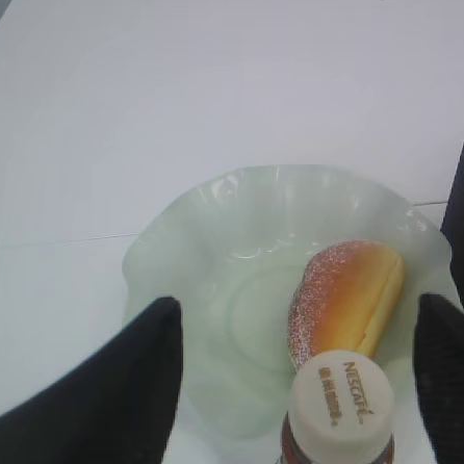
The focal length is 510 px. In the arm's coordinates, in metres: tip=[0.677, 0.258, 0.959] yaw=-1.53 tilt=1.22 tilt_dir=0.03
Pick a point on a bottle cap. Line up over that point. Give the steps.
Bottle cap: at (343, 395)
Where the gripper would land: (292, 423)
Offset right in the picture ≈ 0.015 m
Offset up in the picture ≈ 0.006 m
Picture right, in the arm's axes = (cos(yaw), sin(yaw)) = (cos(-1.53), sin(-1.53)) = (0.041, -0.999)
Picture up, in the arm's axes = (-sin(yaw), cos(yaw)) = (0.999, 0.041)
Move = offset right × picture right + offset up × picture up = 0.015 × (0.041, -0.999) + 0.006 × (0.999, 0.041) = (0.007, -0.015) m
Target = tip + move = (0.677, 0.258) + (0.007, -0.015) = (0.684, 0.243) m
Length of the move = √(0.007² + (-0.015)²) = 0.017 m
Lined up to begin with (within 0.02 m)? 0.017 < 0.02, so yes
